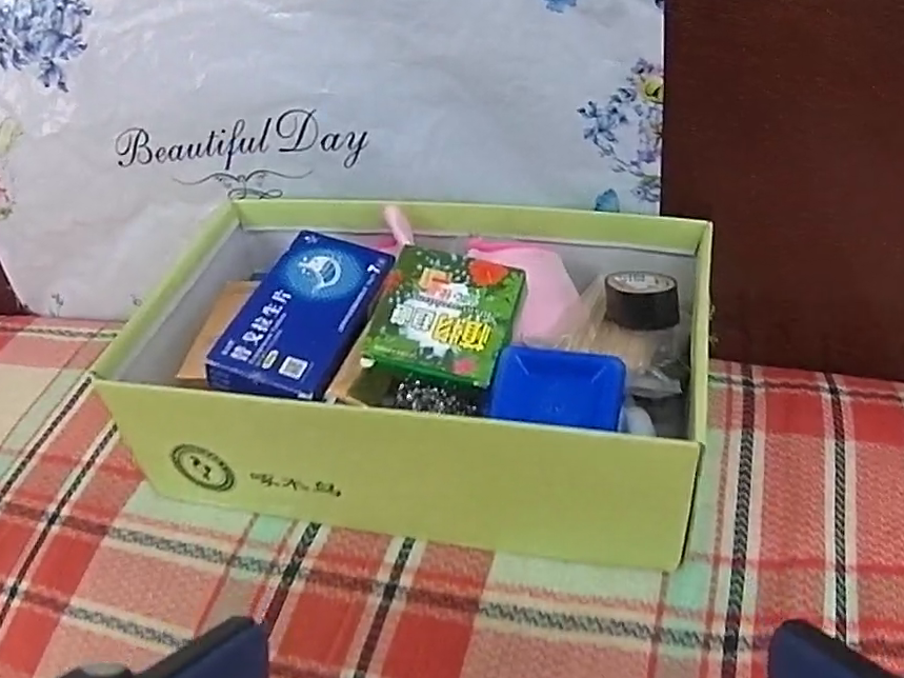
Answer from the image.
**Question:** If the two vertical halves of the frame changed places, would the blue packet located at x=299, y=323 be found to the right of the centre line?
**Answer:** yes

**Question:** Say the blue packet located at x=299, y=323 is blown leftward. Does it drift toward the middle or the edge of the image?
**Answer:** the edge

